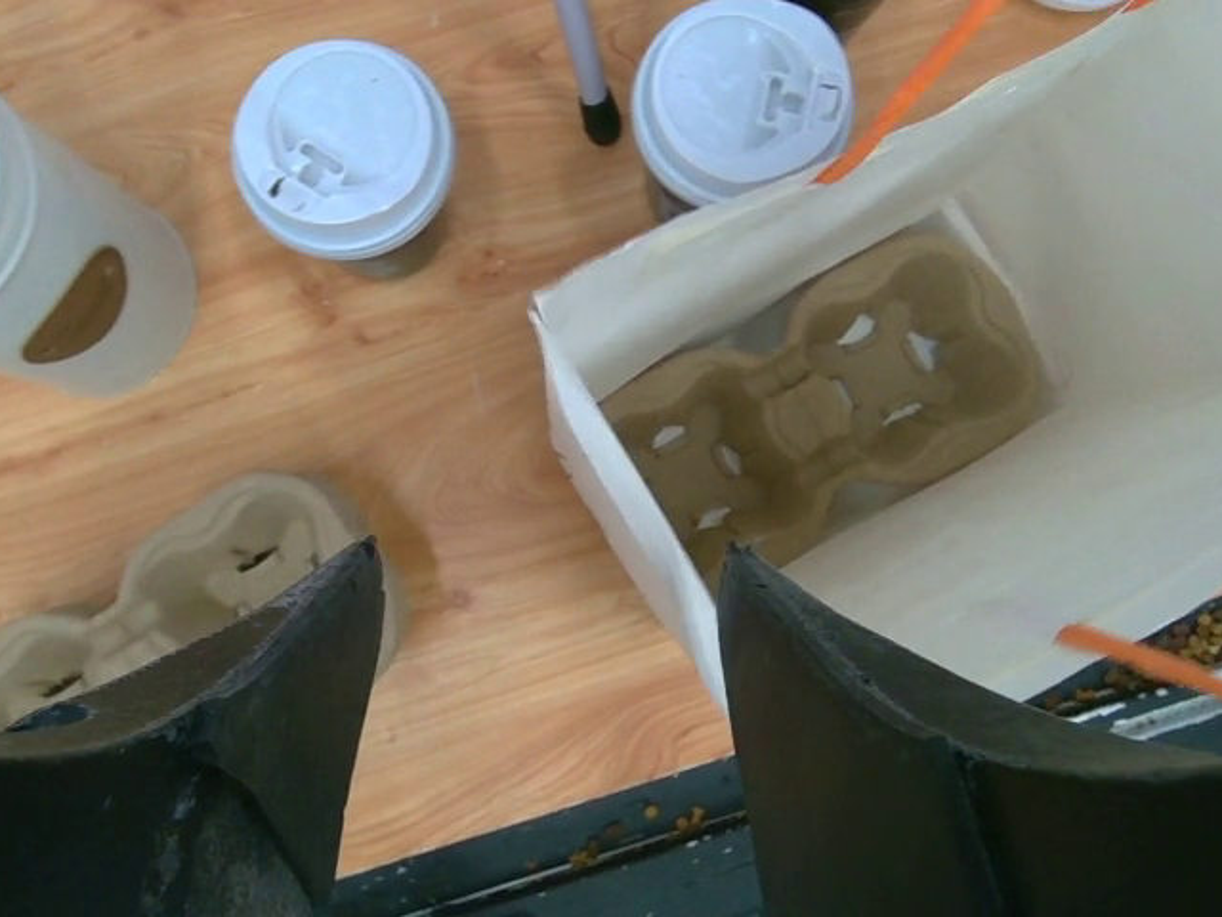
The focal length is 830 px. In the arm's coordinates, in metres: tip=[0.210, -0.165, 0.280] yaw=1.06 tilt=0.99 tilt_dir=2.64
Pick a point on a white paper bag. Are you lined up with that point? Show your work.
White paper bag: at (1140, 167)
Where the gripper would land if lowered vertically: (554, 556)
Gap right in the picture ≈ 0.202 m
Gap up in the picture ≈ 0.137 m
Picture right, in the arm's axes = (cos(yaw), sin(yaw)) = (cos(1.06), sin(1.06)) = (0.489, 0.872)
Picture up, in the arm's axes = (-sin(yaw), cos(yaw)) = (-0.872, 0.489)
Move = gap right * picture right + gap up * picture up = 0.202 * (0.489, 0.872) + 0.137 * (-0.872, 0.489) = (-0.021, 0.243) m
Goal = tip + move = (0.210, -0.165) + (-0.021, 0.243) = (0.189, 0.078) m
Length of the move = sqrt((-0.021)^2 + 0.243^2) = 0.244 m
Lined up (within 0.02 m)? 0.244 >= 0.02, so no
